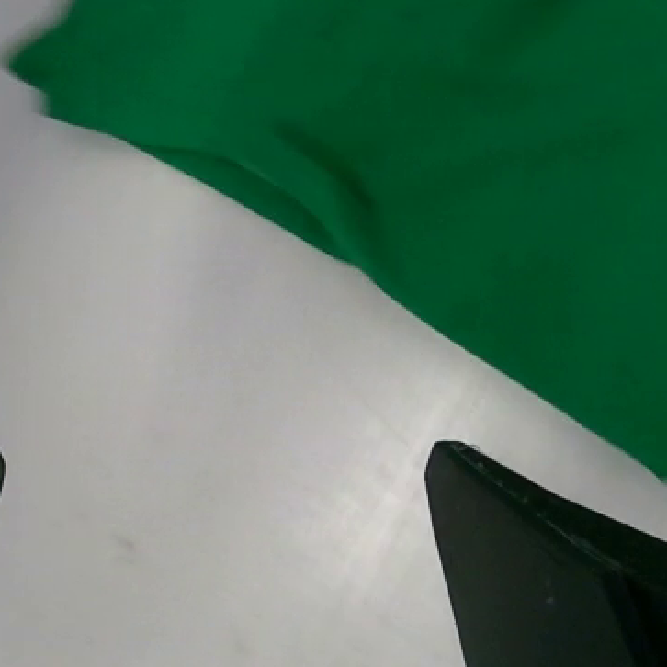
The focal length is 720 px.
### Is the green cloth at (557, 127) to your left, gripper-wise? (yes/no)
No.

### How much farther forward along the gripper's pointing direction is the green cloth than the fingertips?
Close to 16.5 cm.

